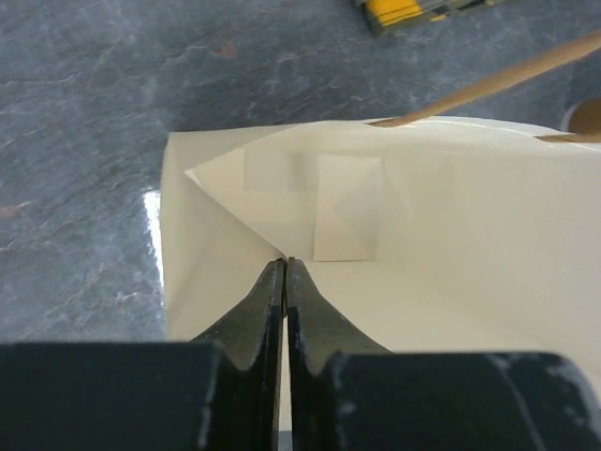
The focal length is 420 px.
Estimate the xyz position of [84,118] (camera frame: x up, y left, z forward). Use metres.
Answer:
(0.094, 0.190, 0.360)

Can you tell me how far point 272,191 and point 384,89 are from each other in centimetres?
15.4

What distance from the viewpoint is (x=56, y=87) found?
0.351 m

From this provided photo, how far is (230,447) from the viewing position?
49 mm

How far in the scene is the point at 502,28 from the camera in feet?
1.448

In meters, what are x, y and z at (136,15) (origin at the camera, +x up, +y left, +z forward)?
(0.183, 0.143, 0.357)

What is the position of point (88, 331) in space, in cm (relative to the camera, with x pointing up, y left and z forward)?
(-9.9, 19.8, 38.8)

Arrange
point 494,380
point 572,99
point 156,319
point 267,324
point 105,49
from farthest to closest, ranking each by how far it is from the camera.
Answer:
point 572,99, point 156,319, point 105,49, point 267,324, point 494,380

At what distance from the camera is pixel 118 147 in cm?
37.0

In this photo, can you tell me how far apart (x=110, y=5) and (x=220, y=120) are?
0.438 feet

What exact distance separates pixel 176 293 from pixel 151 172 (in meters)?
0.117

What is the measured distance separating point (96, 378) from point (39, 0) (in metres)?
0.417

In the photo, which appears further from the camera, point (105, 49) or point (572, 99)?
point (572, 99)

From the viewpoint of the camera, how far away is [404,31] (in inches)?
16.38

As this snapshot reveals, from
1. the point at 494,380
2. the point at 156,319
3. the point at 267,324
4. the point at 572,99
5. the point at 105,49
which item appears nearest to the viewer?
the point at 494,380

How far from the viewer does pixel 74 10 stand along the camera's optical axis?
345mm

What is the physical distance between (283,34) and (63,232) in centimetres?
27.1

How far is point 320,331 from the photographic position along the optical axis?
0.086m

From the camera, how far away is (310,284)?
120 millimetres

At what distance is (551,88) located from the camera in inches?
18.34

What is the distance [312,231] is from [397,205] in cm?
8.9

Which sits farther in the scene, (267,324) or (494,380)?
(267,324)

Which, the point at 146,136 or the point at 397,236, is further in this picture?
the point at 397,236
